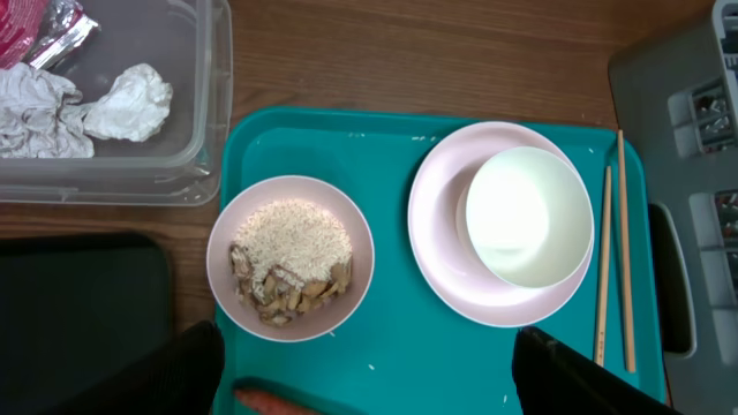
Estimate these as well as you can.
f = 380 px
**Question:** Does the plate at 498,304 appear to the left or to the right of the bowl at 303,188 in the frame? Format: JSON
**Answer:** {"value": "right"}

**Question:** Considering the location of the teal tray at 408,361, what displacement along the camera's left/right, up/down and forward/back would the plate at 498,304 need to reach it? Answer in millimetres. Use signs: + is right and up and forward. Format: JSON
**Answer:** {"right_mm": -83, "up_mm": -46, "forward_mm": -14}

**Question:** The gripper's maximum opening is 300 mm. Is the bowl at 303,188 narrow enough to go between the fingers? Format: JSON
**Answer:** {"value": true}

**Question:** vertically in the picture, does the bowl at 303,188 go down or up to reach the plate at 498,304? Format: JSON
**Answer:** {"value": "down"}

